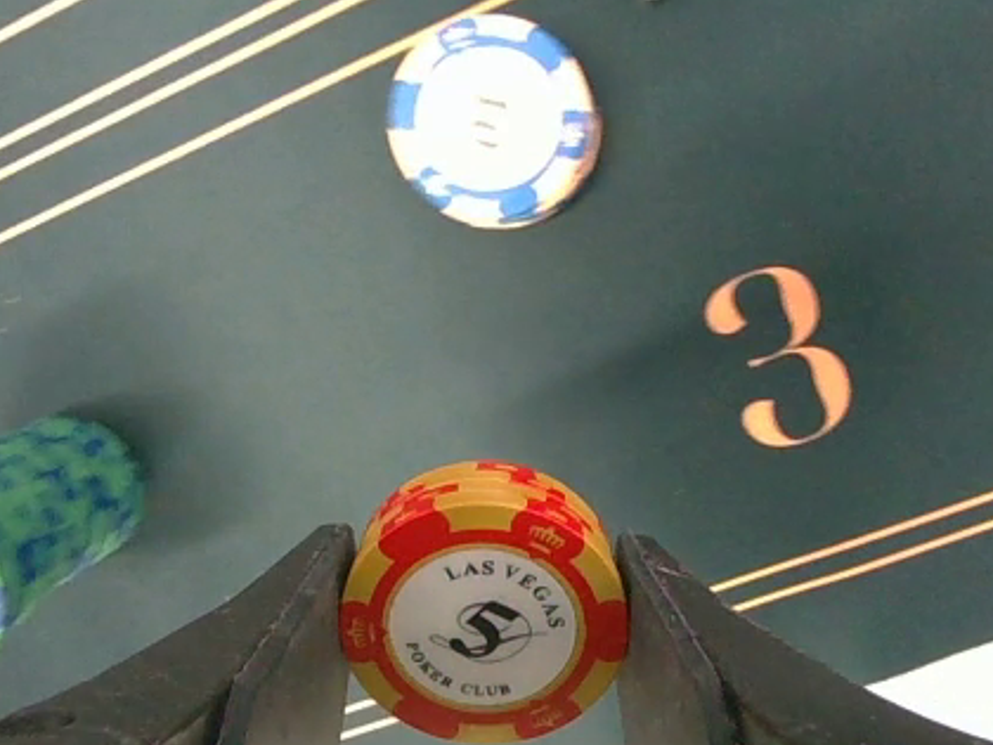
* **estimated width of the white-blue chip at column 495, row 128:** 4cm
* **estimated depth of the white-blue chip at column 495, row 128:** 19cm
